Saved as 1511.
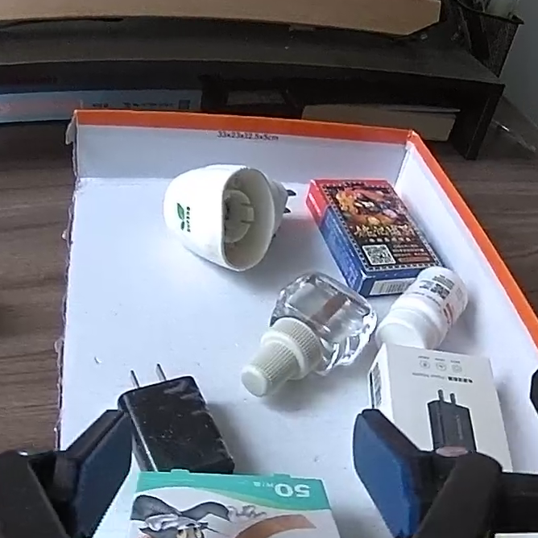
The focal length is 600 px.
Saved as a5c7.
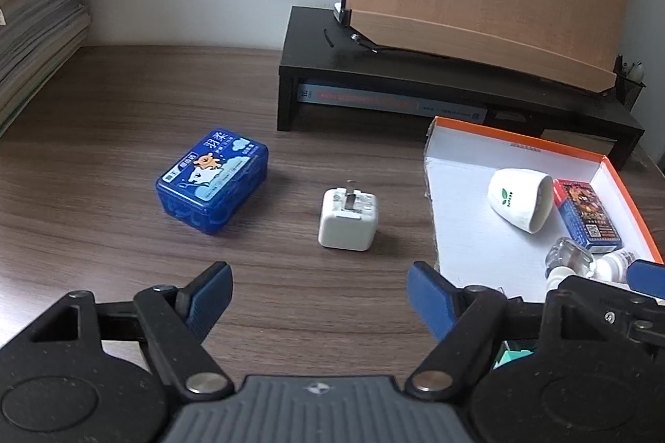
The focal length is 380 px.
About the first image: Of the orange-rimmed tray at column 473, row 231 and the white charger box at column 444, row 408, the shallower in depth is the white charger box.
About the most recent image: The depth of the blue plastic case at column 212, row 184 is 285mm.
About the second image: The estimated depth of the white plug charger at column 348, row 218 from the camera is 268mm.
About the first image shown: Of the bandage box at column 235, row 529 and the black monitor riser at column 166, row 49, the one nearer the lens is the bandage box.
